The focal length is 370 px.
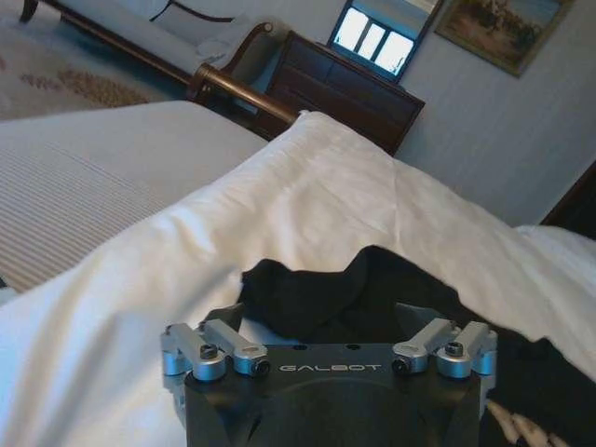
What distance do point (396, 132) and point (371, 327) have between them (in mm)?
2699

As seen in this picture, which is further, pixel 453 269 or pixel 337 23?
pixel 337 23

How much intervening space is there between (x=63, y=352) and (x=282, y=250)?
251mm

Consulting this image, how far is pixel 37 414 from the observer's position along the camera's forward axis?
192mm

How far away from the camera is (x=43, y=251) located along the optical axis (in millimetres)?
486

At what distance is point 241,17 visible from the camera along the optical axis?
10.085 ft

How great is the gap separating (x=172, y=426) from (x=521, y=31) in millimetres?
3605

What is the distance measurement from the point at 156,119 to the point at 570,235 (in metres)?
1.601

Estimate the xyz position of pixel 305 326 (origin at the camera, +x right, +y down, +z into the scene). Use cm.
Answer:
(0.5, 8.1, 30.6)

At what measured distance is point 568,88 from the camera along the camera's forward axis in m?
2.946

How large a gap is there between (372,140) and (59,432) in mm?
2898

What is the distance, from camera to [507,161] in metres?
3.219

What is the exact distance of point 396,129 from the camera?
2.829 metres

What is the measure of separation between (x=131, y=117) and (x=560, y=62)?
3.295m

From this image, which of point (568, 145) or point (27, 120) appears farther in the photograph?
point (568, 145)

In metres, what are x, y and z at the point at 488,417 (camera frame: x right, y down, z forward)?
(0.173, 0.174, 0.336)

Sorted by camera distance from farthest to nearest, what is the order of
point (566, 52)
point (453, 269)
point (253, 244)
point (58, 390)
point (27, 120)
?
point (566, 52) > point (27, 120) > point (453, 269) > point (253, 244) > point (58, 390)

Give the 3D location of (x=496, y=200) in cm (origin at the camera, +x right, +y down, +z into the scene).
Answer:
(179.9, -25.4, 335.7)

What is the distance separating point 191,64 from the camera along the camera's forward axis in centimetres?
265.0

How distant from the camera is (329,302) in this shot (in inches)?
13.29

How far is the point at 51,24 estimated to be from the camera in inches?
121.18

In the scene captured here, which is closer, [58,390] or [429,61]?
[58,390]

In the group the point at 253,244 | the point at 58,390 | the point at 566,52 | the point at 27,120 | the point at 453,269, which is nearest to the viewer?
the point at 58,390
